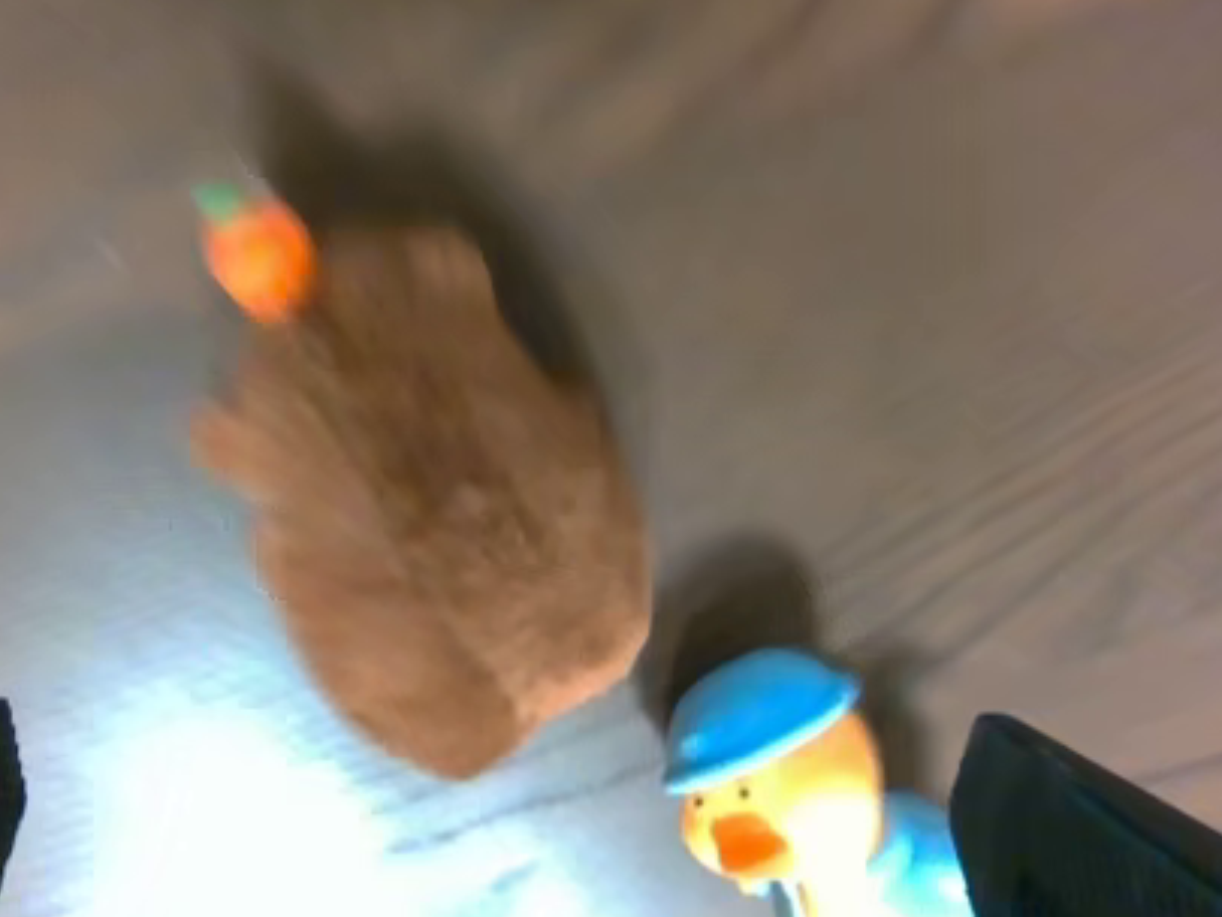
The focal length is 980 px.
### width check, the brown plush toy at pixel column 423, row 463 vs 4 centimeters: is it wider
yes

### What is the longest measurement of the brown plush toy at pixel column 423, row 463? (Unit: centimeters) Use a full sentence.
The overall length of the brown plush toy at pixel column 423, row 463 works out to 11 centimeters.

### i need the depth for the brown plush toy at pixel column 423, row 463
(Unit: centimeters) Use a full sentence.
From the lens, the brown plush toy at pixel column 423, row 463 is about 17 centimeters away.

